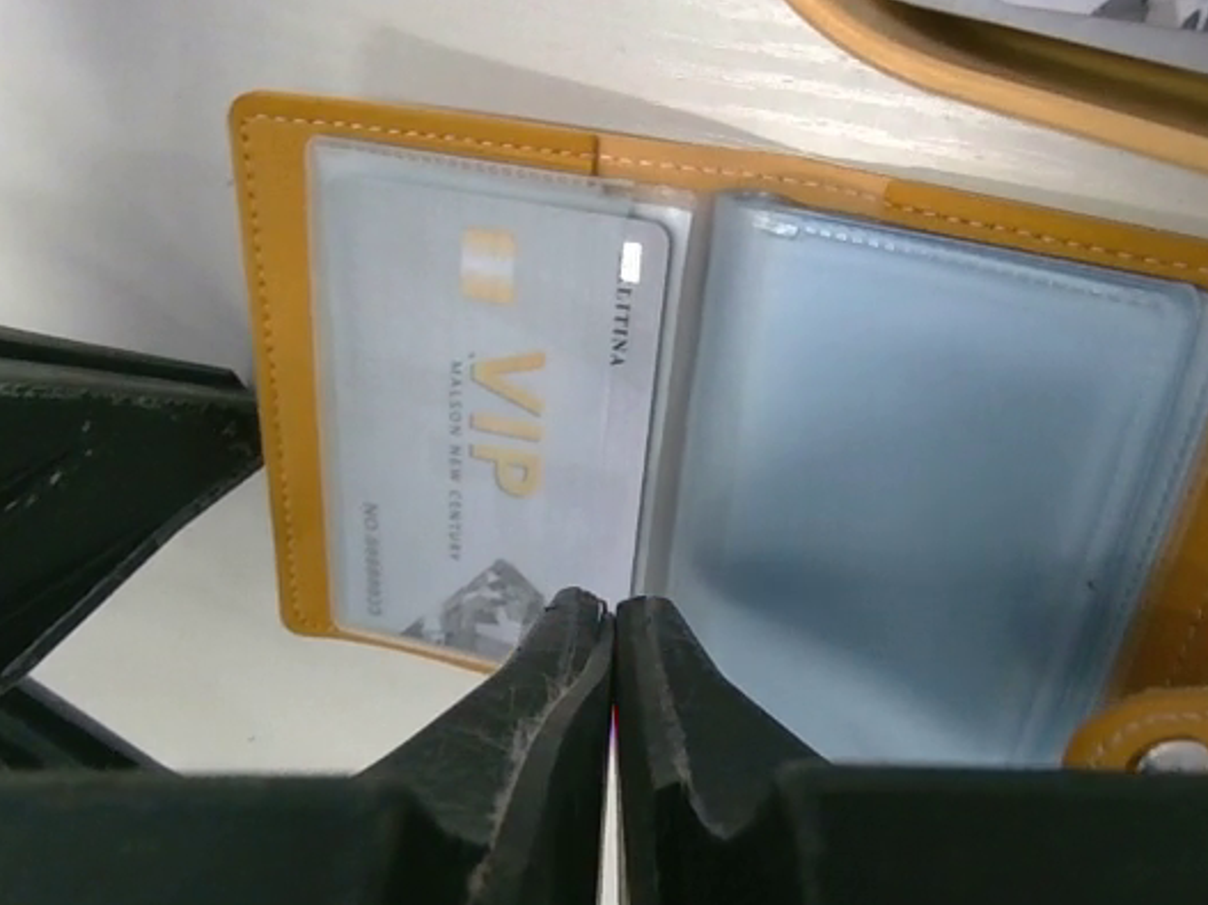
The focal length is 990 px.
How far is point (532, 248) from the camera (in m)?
0.14
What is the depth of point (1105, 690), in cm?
13.9
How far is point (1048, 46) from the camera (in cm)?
9.6
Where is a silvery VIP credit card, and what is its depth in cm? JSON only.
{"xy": [491, 294], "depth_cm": 14.9}
